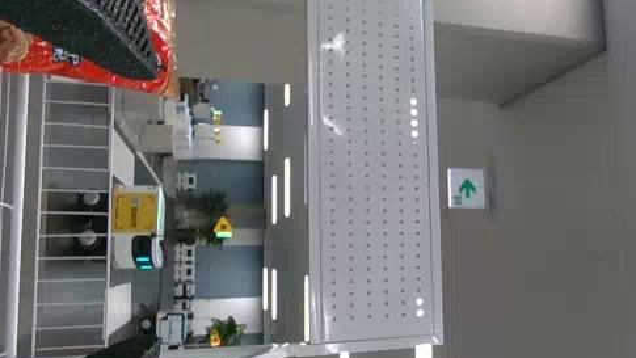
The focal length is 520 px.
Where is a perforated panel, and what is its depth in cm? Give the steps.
Location: (377, 130)
Endpoints: (308, 120), (435, 117)
Size in pixels = √((435 − 308)² + (120 − 117)²) = 127 px
True size ≈ 18.9 cm
Distance = focal length × true size ÷ size in pixels = 520 × 18.9 ÷ 127 = 77.4 cm
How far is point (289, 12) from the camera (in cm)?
177.3
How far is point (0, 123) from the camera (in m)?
0.558
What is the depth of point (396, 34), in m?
0.757
